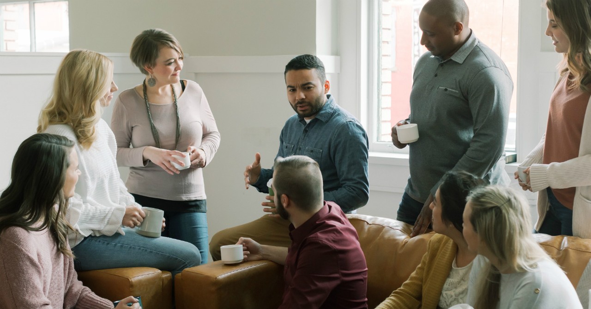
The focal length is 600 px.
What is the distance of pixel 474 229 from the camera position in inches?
63.1

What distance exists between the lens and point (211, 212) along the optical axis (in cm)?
399

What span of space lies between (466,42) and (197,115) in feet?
4.25

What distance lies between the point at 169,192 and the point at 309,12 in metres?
1.43

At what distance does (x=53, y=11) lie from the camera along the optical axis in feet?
18.3

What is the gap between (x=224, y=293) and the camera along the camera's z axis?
2.19m

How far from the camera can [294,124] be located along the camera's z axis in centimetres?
276

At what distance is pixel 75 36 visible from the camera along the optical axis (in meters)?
4.39

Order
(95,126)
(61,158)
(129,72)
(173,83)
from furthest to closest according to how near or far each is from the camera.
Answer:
(129,72), (173,83), (95,126), (61,158)

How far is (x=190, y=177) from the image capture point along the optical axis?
111 inches

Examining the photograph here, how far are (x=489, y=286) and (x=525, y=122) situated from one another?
1.84 metres

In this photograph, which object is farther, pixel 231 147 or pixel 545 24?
pixel 231 147

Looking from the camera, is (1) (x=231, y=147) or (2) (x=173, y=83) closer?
(2) (x=173, y=83)

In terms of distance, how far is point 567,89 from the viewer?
2.12 meters

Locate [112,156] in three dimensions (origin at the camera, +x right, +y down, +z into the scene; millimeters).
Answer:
(-749, 8, 2445)

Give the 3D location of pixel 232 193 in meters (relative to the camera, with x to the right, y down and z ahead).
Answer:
(-0.42, 0.26, 3.90)

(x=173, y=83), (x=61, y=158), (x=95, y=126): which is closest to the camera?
(x=61, y=158)

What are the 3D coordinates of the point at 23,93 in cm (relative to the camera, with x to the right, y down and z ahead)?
(-134, -30, 294)

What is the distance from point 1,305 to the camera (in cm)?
181

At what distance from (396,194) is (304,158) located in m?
1.62

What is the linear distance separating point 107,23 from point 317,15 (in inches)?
63.6

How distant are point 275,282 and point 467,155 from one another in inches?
35.4

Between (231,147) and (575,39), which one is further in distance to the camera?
(231,147)
